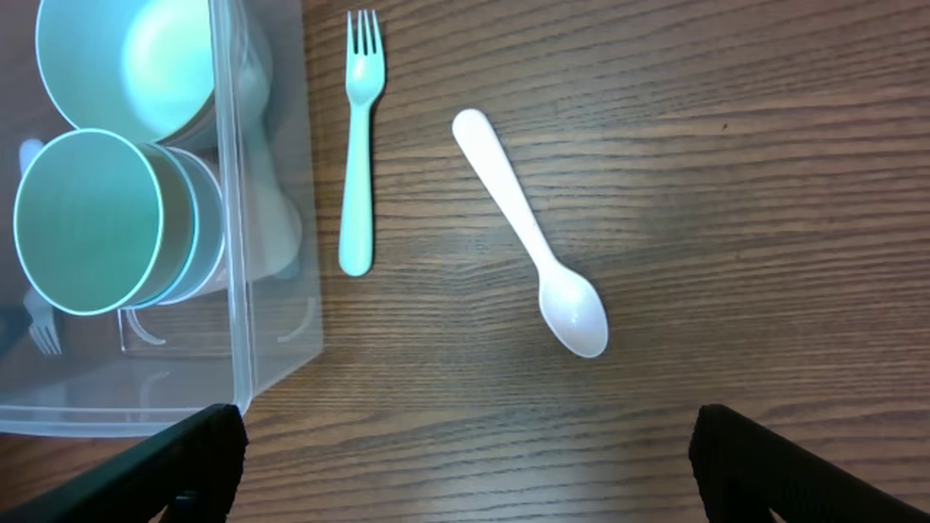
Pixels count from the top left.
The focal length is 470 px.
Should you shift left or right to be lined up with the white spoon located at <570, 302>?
Right.
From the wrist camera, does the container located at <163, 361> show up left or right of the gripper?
Left.
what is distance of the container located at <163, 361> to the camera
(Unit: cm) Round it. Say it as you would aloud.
Thirty-three centimetres.
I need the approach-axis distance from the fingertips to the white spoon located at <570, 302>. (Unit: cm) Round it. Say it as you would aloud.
Sixteen centimetres.
